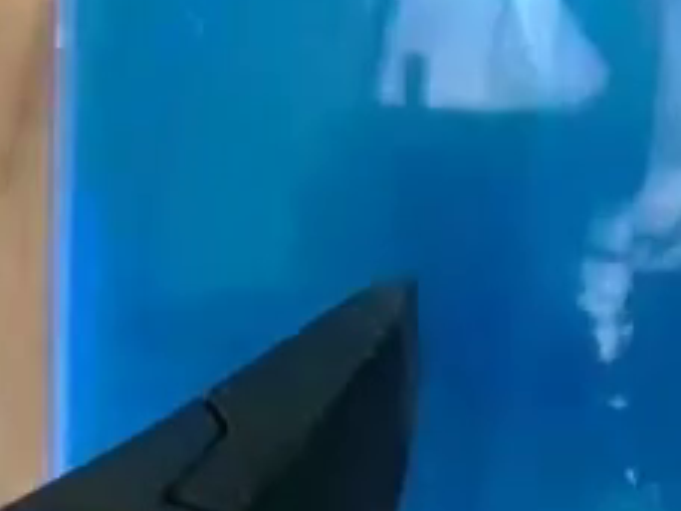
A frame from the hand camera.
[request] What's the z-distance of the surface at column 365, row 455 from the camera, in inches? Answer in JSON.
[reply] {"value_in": 3}
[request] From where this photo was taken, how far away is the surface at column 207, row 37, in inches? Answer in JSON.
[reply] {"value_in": 5}
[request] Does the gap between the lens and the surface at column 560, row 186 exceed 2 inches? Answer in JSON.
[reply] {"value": true}
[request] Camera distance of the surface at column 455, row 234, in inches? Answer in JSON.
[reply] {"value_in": 5}
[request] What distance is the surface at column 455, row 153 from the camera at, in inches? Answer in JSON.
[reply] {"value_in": 4}
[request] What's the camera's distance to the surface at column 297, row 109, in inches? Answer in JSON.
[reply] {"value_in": 5}
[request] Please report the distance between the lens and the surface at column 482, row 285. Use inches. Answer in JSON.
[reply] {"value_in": 4}
